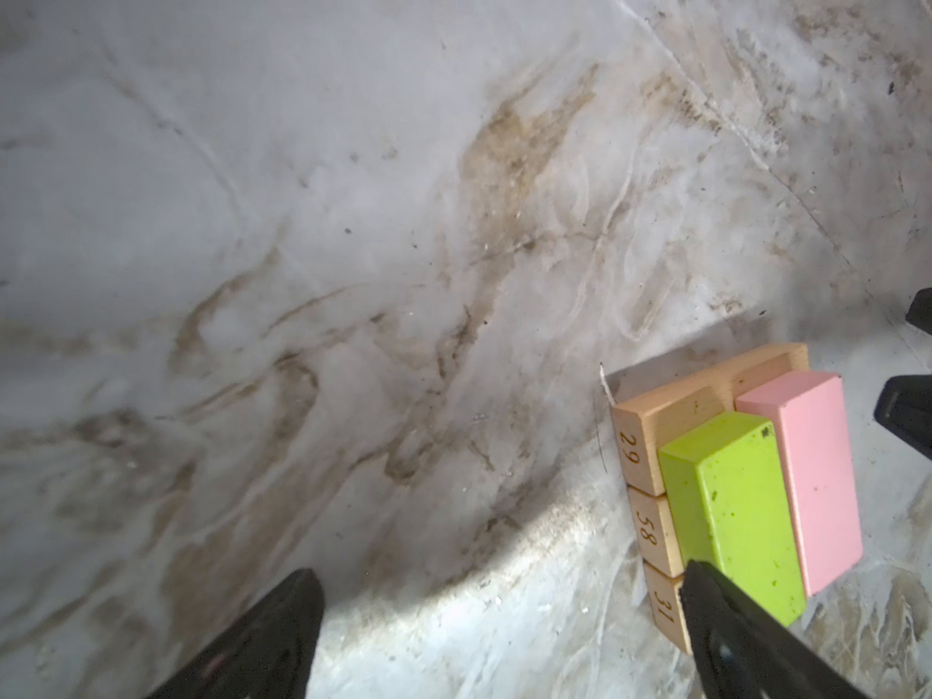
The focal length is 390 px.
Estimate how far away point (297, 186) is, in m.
0.093
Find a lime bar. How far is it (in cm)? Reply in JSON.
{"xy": [737, 514], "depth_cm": 10.8}
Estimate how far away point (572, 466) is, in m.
0.123
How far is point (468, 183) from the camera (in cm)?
10.7
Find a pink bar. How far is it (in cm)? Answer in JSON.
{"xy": [809, 473], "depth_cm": 11.8}
